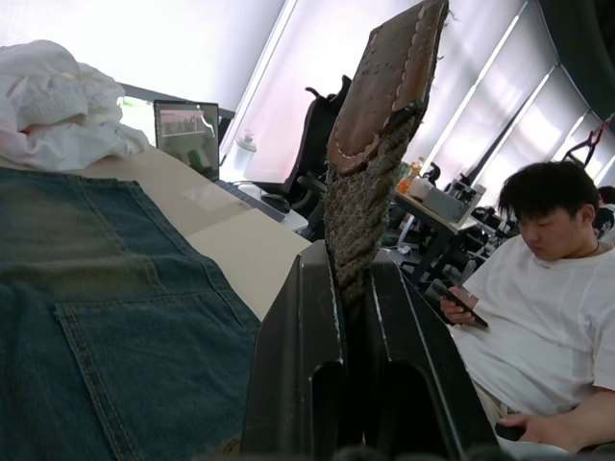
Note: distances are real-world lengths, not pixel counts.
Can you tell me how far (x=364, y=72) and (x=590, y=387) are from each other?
1067mm

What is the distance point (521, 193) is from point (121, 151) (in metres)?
0.959

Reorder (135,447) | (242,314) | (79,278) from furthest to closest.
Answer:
(242,314) > (79,278) > (135,447)

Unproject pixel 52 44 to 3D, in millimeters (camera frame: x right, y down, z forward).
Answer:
(-311, -229, 455)

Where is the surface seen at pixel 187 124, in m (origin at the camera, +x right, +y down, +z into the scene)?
(-0.321, -0.289, 1.013)

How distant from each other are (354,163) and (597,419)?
3.272 ft

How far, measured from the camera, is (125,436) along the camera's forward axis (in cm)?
22.6

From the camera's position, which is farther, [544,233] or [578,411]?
[544,233]

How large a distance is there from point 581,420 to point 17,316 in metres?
0.986

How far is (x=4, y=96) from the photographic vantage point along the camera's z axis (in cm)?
42.0

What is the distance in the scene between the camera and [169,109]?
91.1cm

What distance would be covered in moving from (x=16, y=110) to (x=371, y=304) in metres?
0.522

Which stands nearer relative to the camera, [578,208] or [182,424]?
[182,424]

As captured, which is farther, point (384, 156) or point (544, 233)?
point (544, 233)

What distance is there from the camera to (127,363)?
27.2cm

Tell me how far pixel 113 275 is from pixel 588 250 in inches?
43.46

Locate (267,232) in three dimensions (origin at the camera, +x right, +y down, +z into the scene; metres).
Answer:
(-0.066, 0.002, 0.629)

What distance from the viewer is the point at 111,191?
0.474m

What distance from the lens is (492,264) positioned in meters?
1.177

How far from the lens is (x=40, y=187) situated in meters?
0.403

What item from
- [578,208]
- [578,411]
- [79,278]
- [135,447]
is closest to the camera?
[135,447]

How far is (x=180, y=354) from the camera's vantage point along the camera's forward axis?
303 mm

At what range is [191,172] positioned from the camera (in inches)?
27.73
